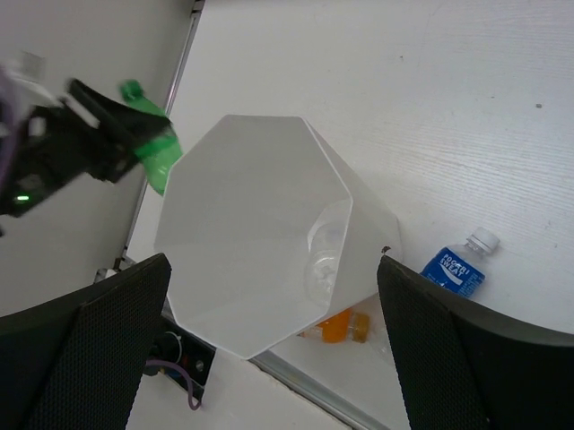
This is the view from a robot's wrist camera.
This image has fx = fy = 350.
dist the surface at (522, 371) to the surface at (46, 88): 853 millimetres
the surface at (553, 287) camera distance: 413 millimetres
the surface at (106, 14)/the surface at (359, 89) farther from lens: the surface at (106, 14)
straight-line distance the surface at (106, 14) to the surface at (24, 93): 464 millimetres
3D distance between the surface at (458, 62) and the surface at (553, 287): 324 millimetres
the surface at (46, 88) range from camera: 679 millimetres
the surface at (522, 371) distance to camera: 56 millimetres
